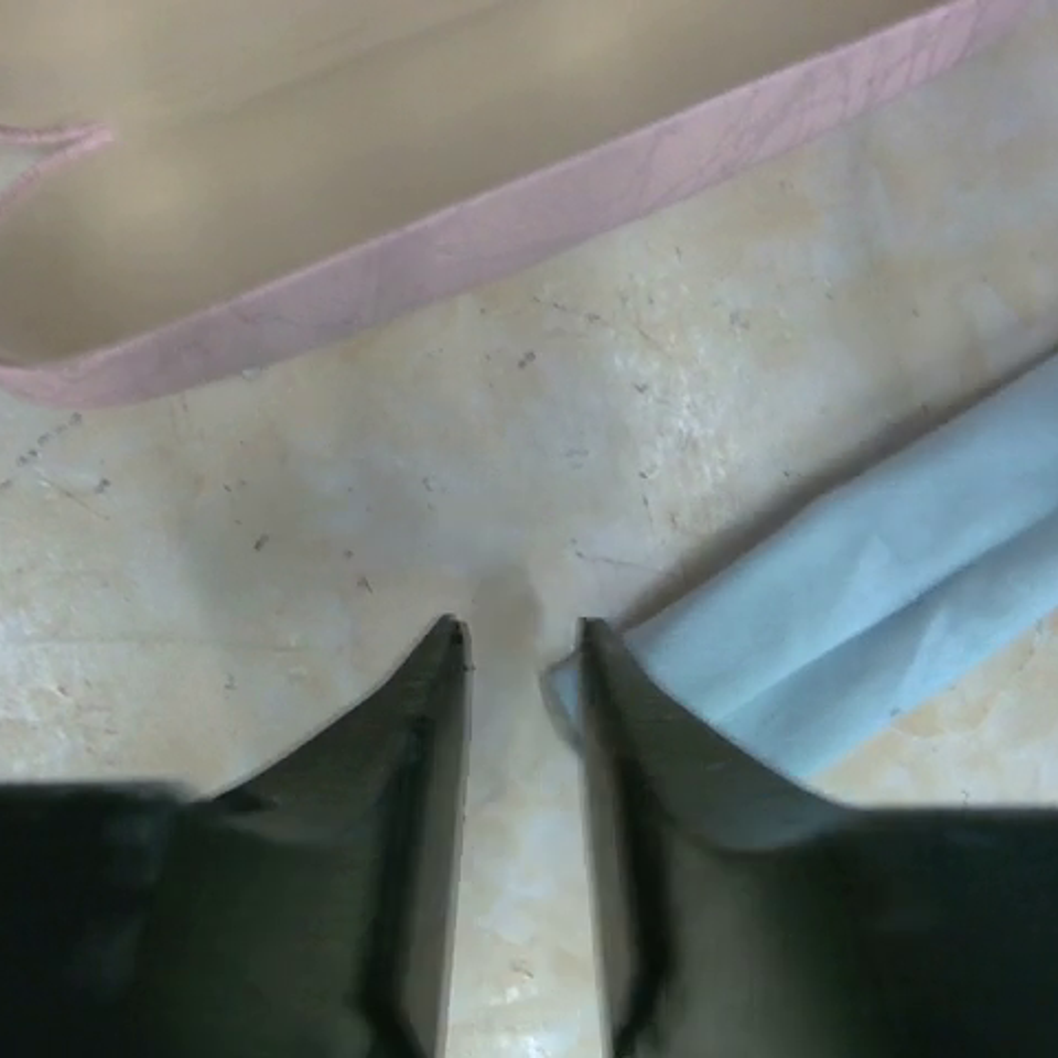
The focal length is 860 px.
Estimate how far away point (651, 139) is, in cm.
10.5
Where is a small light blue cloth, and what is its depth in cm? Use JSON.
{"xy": [931, 560], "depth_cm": 16.0}
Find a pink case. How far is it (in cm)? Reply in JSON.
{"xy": [459, 243], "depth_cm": 10.5}
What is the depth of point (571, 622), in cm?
16.8
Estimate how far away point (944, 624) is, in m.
0.161
